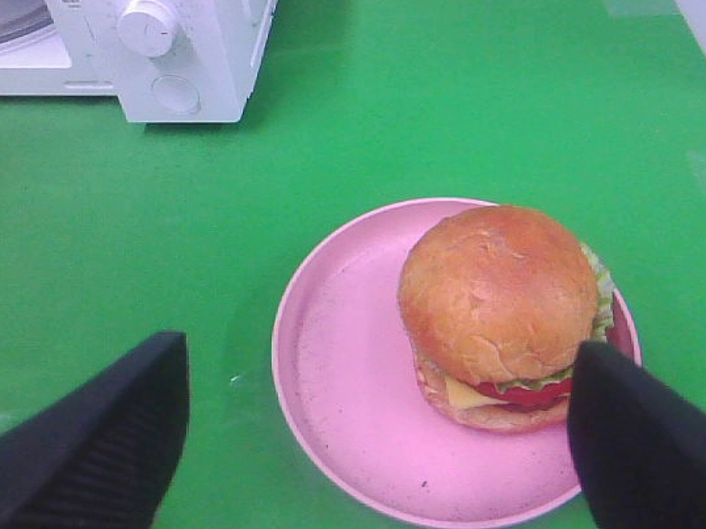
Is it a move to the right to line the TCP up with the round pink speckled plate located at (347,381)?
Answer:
no
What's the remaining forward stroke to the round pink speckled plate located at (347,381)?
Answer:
That'd be 222 mm.
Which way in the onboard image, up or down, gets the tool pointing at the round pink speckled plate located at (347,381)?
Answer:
Down, toward the round pink speckled plate located at (347,381).
